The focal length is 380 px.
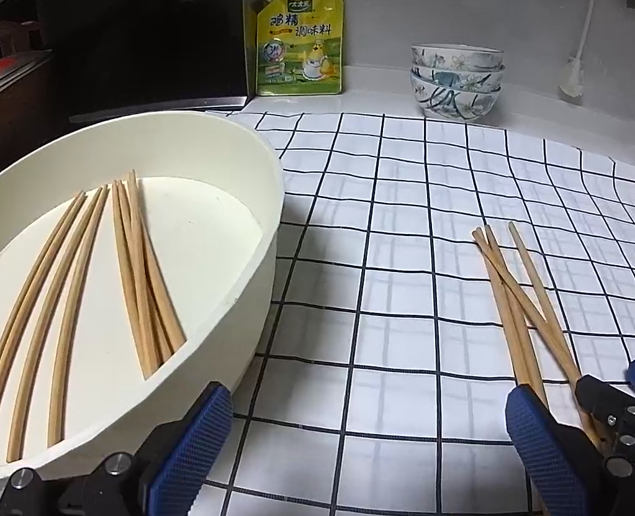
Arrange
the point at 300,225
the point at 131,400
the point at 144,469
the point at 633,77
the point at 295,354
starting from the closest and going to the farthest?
the point at 144,469
the point at 131,400
the point at 295,354
the point at 300,225
the point at 633,77

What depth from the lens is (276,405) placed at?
181mm

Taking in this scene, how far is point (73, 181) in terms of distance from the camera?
0.286 m

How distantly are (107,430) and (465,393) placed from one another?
16.8 cm

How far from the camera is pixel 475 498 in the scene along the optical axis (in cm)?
13.7

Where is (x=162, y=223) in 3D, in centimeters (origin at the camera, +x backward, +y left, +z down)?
(-25.7, 11.1, -2.6)

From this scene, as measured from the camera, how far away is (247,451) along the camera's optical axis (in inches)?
6.35

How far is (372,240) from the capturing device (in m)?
0.273

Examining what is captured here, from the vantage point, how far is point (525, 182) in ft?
1.111

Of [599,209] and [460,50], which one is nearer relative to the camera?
[599,209]

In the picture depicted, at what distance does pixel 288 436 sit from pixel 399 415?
56 millimetres

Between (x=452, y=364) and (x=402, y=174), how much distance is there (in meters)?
0.201

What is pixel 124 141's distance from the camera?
0.936 feet

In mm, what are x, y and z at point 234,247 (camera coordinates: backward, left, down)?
(-235, 52, -7)

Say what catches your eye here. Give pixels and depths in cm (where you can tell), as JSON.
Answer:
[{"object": "cream basin", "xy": [257, 215]}, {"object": "yellow seasoning pouch", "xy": [301, 41], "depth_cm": 48.4}]

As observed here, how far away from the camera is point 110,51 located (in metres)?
0.469

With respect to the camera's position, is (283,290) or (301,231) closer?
(283,290)

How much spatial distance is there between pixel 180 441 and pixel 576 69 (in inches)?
24.71
